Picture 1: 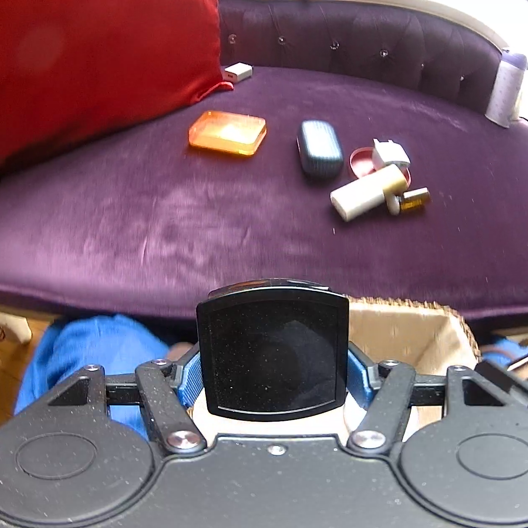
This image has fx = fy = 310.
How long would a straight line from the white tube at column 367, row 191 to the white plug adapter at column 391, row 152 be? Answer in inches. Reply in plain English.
A string stretched from the white tube at column 367, row 191 to the white plug adapter at column 391, row 152 would measure 2.6 inches.
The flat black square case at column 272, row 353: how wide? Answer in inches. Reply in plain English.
The flat black square case at column 272, row 353 is approximately 2.3 inches in width.
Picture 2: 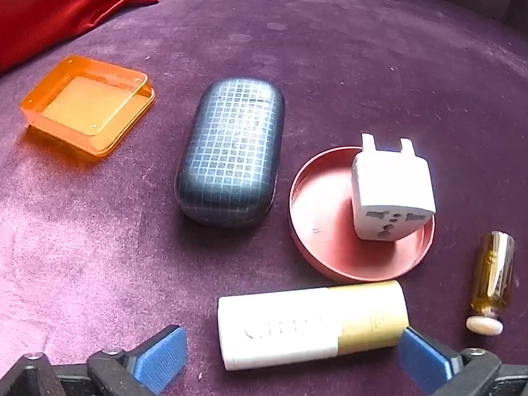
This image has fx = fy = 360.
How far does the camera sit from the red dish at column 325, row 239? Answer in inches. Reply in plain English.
Along the camera's viewing axis, the red dish at column 325, row 239 is 7.0 inches out.
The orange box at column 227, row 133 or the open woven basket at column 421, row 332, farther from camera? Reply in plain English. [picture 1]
Of the orange box at column 227, row 133 and the open woven basket at column 421, row 332, the one farther from the camera is the orange box.
